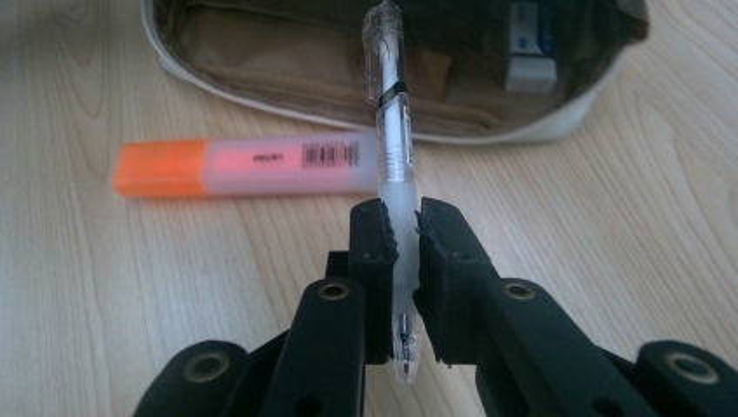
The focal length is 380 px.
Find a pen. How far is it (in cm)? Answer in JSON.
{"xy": [383, 21], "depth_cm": 12.6}
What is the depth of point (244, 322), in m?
0.14
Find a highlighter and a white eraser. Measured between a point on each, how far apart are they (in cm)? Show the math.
Highlighter: at (308, 164), depth ≈ 15.1 cm
White eraser: at (531, 70), depth ≈ 15.0 cm
Offset in the image plane ≈ 9.7 cm
Depth offset = 15.1 - 15.0 = 0.1 cm
Distance = sqrt(offset in the image plane^2 + depth offset^2) = sqrt(9.7^2 + 0.1^2) = 9.7 cm
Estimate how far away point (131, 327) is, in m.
0.15
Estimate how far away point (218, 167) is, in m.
0.15
